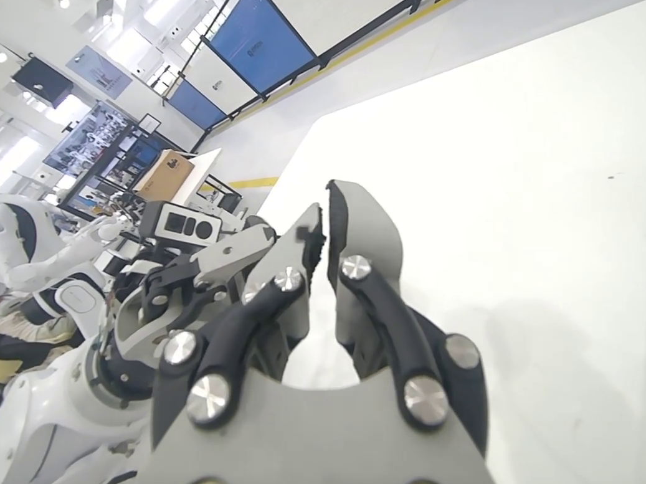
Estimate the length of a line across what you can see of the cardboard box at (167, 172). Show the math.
Real size ≈ 30.7 cm
Edge pixels: (147, 200), (181, 155)
Size in the image = √((181 − 147)² + (200 − 155)²) = 56 px
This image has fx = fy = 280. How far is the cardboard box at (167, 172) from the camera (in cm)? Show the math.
Distance from the camera = focal length × real size / size in the image = 280 × 30.7 / 56 = 153.5 cm
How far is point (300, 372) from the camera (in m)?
0.32
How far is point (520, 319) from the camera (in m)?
0.22
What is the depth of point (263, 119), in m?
3.63
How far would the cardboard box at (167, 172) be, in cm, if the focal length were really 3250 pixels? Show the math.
Distance from the camera = focal length × real size / size in the image = 3250 × 30.7 / 56 = 1781.7 cm
